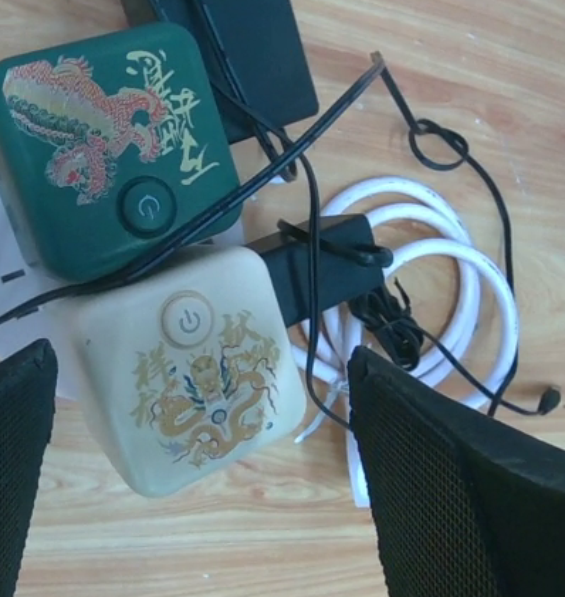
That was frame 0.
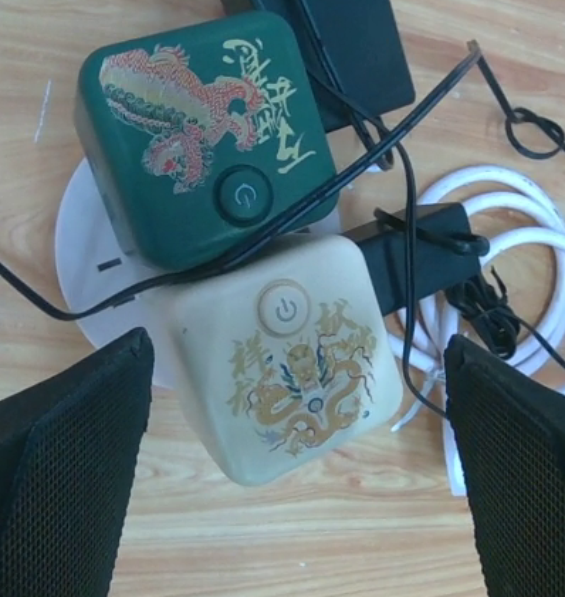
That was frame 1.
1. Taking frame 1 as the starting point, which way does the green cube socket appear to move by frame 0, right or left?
left
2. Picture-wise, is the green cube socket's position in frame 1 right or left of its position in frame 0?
right
